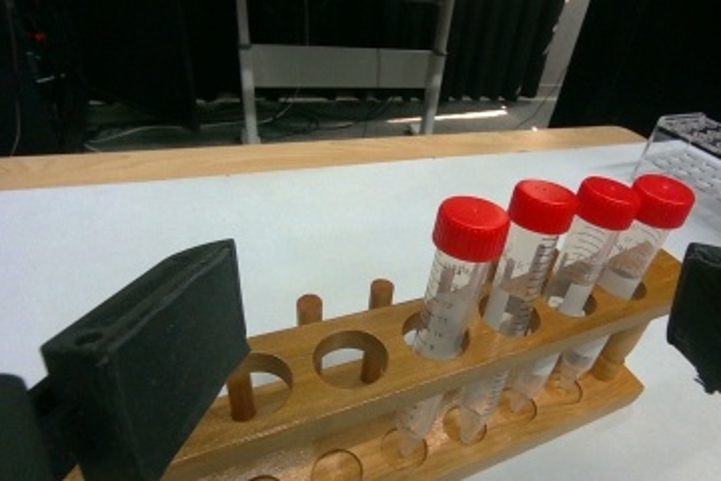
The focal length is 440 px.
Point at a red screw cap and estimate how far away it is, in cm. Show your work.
Position in the image: (607, 209)
Opposite edges: (580, 192), (634, 214)
Size in pixels = sqrt((634 - 580)^2 + (214 - 192)^2) = 58 px
Real size: about 1.9 cm
Depth = focal length * real size / size in pixels = 440 * 1.9 / 58 = 14.4 cm
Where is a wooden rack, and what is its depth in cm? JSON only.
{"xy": [303, 425], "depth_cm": 11.6}
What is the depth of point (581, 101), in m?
1.454
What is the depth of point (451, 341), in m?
0.146
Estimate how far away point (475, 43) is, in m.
2.293
